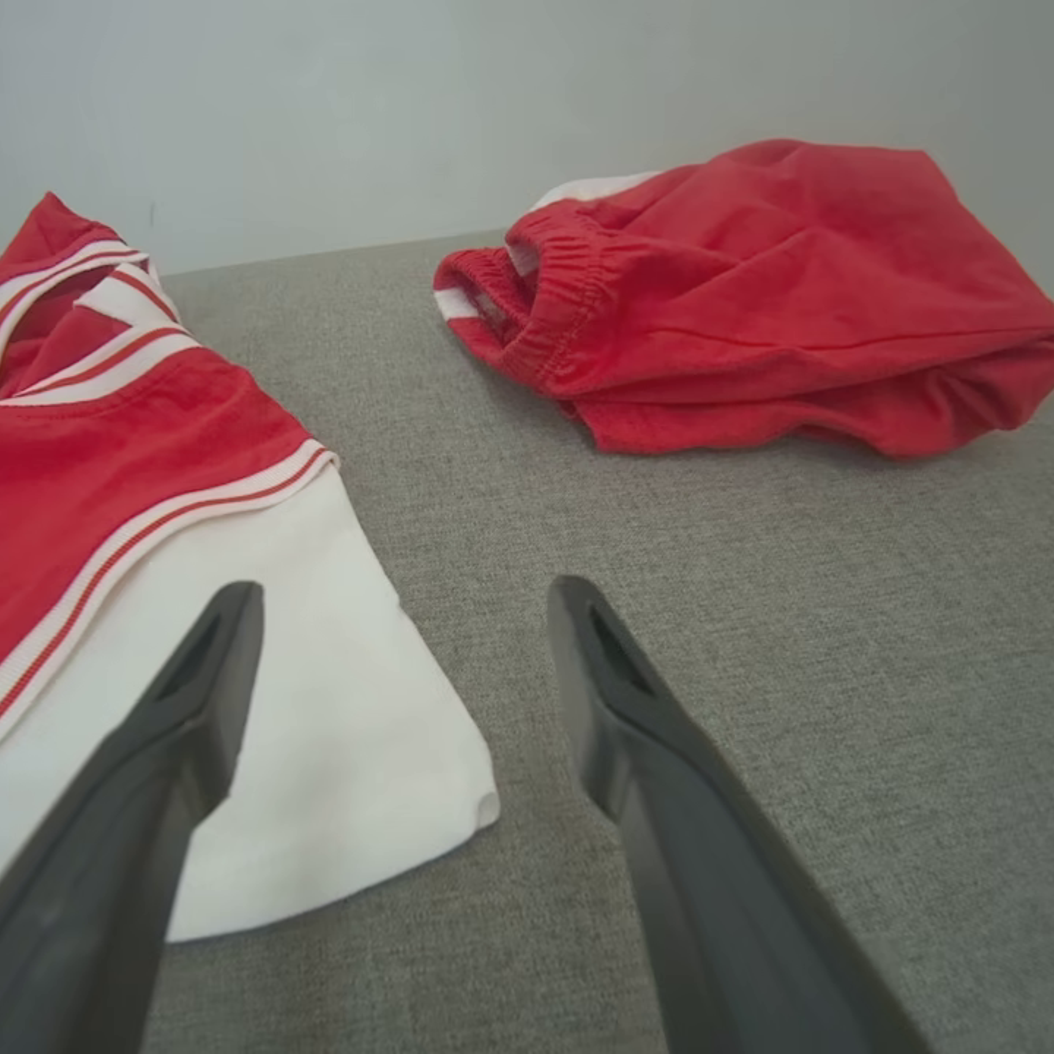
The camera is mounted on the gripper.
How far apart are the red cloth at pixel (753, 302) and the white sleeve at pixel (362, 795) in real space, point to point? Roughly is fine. 17 cm
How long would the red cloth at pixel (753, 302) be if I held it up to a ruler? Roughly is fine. 19 cm
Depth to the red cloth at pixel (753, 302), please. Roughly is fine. 20 cm
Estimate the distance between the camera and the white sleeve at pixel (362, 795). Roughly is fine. 15 cm
